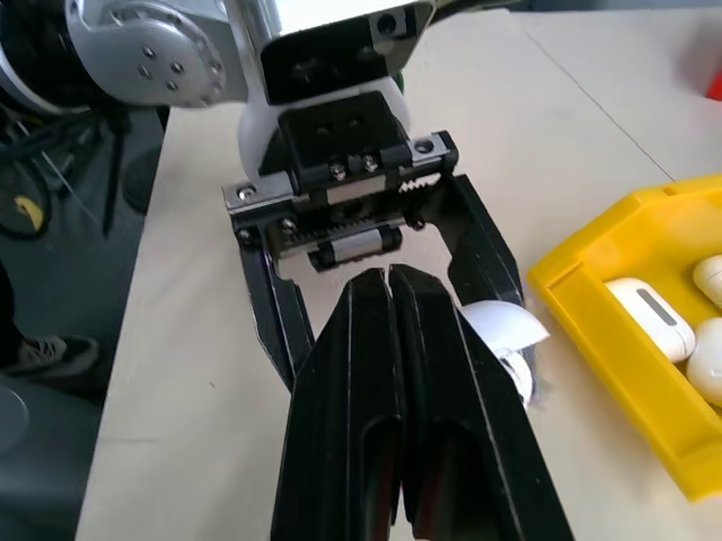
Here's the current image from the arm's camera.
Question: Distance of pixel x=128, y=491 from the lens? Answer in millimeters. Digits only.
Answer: 195

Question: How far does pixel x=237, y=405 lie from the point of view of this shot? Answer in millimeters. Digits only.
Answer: 222

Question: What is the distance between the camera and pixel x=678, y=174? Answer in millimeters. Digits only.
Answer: 365

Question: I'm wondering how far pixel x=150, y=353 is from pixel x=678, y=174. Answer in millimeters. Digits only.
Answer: 418

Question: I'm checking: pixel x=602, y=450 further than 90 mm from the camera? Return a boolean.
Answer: true

